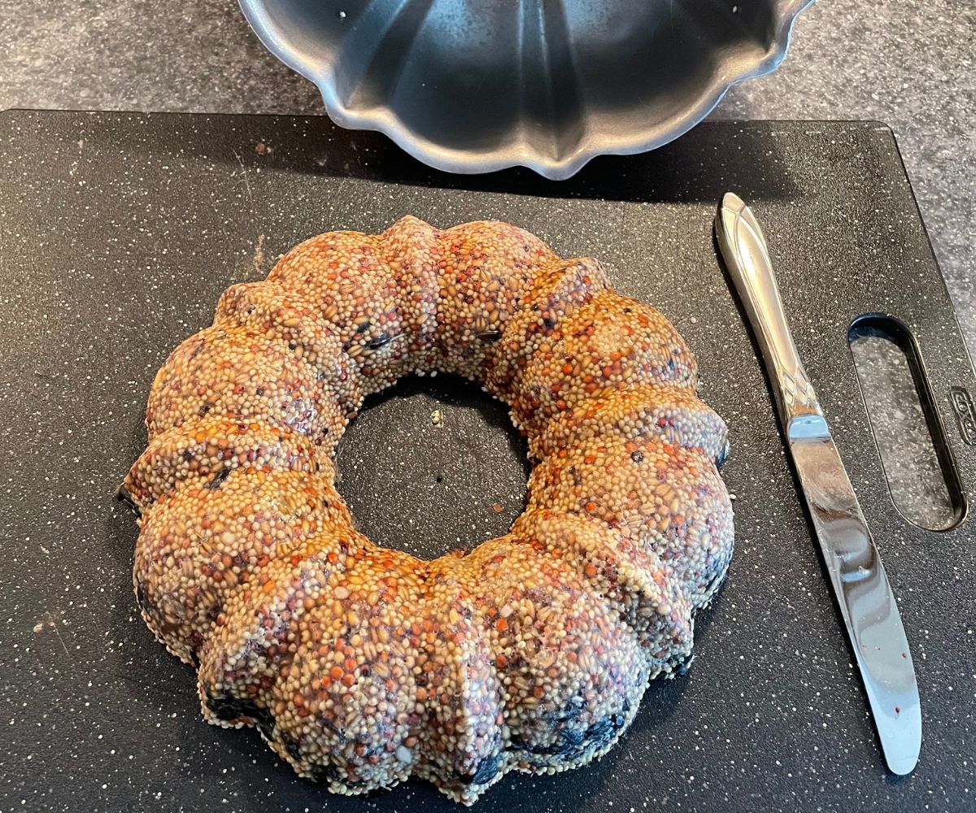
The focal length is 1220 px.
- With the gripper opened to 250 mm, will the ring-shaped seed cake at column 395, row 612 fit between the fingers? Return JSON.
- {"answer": true}
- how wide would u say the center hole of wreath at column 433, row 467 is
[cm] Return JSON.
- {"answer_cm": 7.4}
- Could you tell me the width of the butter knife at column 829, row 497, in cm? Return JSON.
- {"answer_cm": 1.7}
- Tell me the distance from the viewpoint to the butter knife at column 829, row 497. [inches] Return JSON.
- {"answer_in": 18.2}
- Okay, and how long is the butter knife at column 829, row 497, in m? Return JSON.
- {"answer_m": 0.227}
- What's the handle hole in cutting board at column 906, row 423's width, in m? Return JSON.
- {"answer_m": 0.027}
